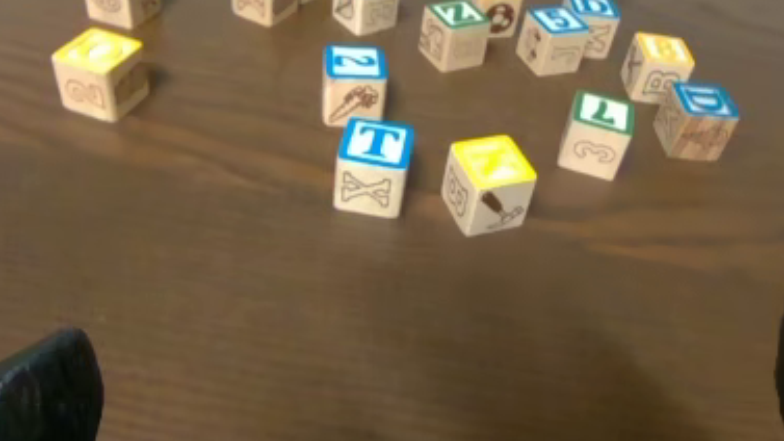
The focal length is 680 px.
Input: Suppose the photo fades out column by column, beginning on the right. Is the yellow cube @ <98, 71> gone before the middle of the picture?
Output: no
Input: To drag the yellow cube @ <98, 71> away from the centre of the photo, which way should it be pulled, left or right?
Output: left
